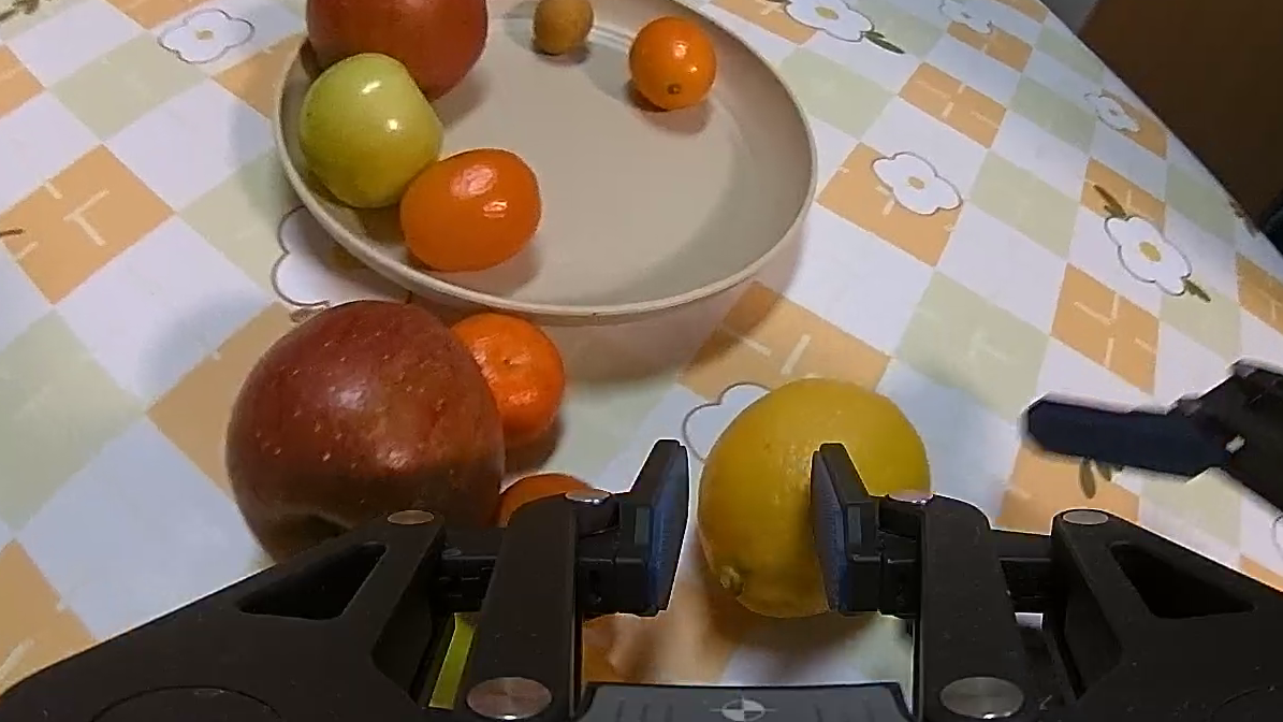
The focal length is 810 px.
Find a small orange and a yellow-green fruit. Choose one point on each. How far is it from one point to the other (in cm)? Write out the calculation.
Small orange: pixel (471, 212), depth ~ 22.4 cm
Yellow-green fruit: pixel (752, 503), depth ~ 16.7 cm
Offset in the image plane ~ 10.5 cm
Depth offset = 22.4 - 16.7 = 5.7 cm
Straight-line distance = sqrt(offset in the image plane**2 + depth offset**2) = sqrt(10.5**2 + 5.7**2) = 11.9 cm
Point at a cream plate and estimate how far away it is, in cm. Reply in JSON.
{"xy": [662, 212], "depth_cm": 28.9}
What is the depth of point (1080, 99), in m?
0.484
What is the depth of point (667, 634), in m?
0.191
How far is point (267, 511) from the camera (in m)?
0.138
